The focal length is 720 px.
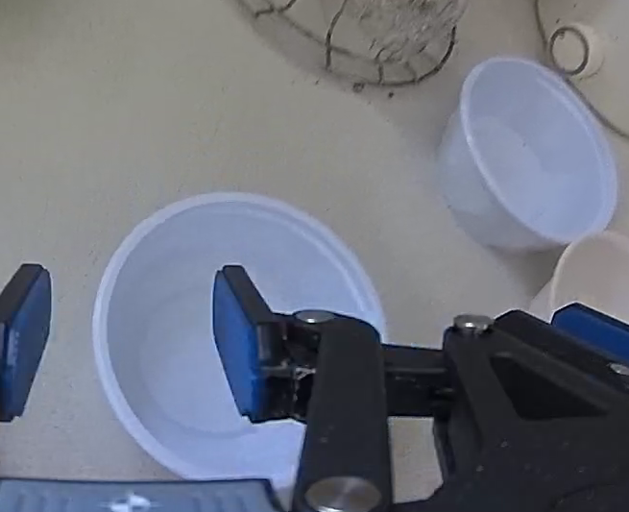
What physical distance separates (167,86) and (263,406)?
0.907 ft

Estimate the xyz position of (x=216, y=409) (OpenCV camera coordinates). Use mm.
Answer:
(-40, 67, 306)

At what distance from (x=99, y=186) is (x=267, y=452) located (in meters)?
0.143

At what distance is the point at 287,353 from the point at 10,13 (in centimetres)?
30.0

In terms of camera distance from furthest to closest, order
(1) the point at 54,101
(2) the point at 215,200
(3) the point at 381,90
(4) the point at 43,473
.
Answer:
1. (3) the point at 381,90
2. (1) the point at 54,101
3. (2) the point at 215,200
4. (4) the point at 43,473

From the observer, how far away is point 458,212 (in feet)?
1.321

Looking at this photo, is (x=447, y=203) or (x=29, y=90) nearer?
(x=29, y=90)

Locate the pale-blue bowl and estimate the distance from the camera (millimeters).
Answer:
(191, 280), 318 millimeters

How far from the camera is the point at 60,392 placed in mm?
279

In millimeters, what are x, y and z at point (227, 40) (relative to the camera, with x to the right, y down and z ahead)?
(-47, -119, 386)

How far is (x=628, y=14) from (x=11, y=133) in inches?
15.74

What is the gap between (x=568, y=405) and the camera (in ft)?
0.305

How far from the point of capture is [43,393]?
27.5 cm

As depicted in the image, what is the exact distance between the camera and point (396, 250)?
382 millimetres

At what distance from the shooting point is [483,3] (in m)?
0.505

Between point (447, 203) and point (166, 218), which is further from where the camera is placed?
point (447, 203)

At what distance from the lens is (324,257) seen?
30.8 centimetres

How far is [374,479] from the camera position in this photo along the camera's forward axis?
71mm
